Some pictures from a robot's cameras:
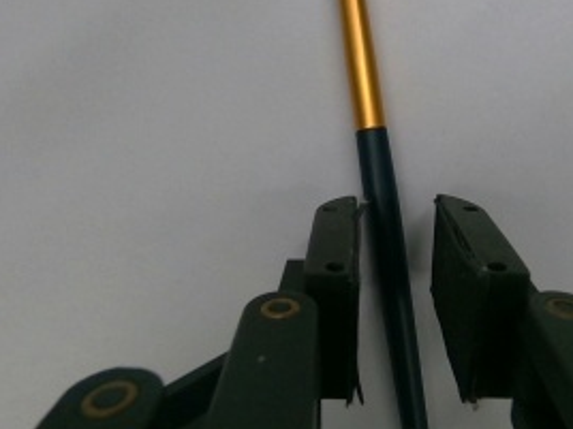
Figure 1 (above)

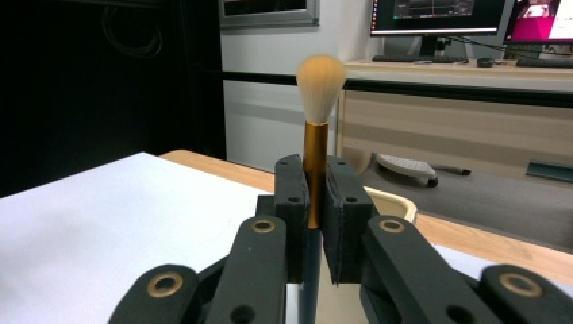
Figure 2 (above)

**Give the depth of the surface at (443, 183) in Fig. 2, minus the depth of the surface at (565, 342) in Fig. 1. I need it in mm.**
1755

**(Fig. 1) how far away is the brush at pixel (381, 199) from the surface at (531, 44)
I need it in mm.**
57

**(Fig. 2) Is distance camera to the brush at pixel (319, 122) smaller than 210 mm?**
yes

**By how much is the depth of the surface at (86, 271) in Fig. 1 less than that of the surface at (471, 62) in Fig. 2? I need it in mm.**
1206

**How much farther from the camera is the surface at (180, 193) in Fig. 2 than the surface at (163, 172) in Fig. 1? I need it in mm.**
366

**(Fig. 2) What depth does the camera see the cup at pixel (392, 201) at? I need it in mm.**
250

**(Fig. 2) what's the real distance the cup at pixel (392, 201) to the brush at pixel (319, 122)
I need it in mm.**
183

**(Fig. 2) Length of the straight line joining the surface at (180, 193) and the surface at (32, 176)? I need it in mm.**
1117

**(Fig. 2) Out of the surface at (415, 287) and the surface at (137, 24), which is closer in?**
surface at (415, 287)

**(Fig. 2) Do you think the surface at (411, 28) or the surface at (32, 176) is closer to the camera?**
surface at (32, 176)

